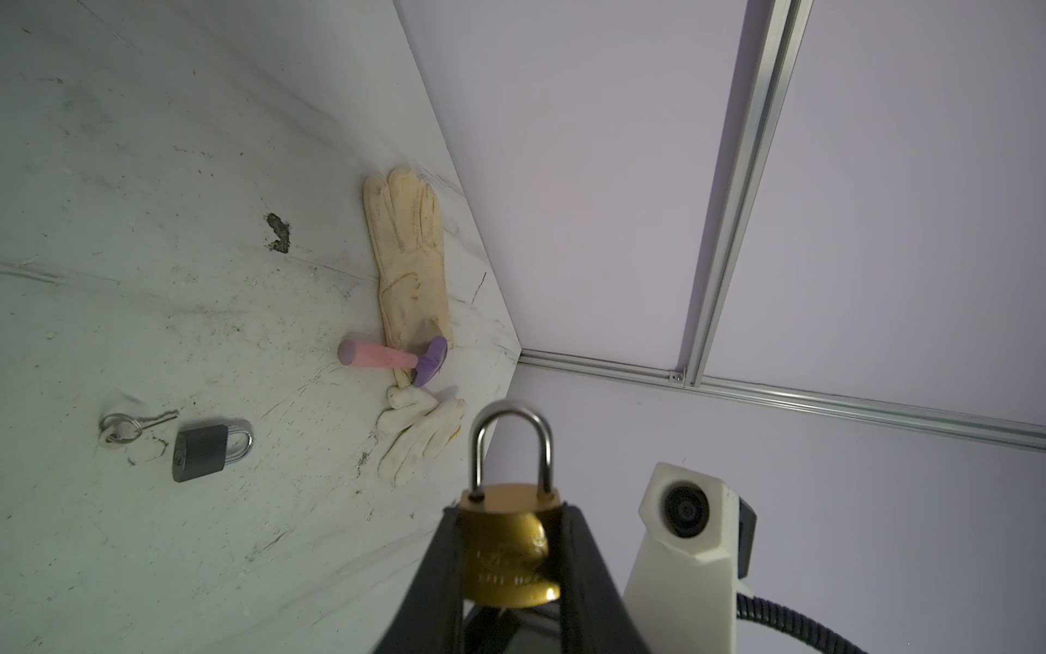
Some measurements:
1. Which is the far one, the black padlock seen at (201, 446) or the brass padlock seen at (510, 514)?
Between the black padlock seen at (201, 446) and the brass padlock seen at (510, 514), the greater distance from the camera belongs to the black padlock.
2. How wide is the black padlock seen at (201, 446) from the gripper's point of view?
A gripper closing on the black padlock seen at (201, 446) needs an opening of about 3.3 centimetres.
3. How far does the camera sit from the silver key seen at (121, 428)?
In this image, the depth of the silver key seen at (121, 428) is roughly 23.2 centimetres.
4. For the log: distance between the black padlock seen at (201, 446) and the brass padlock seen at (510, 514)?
The actual distance between the black padlock seen at (201, 446) and the brass padlock seen at (510, 514) is close to 28.9 centimetres.
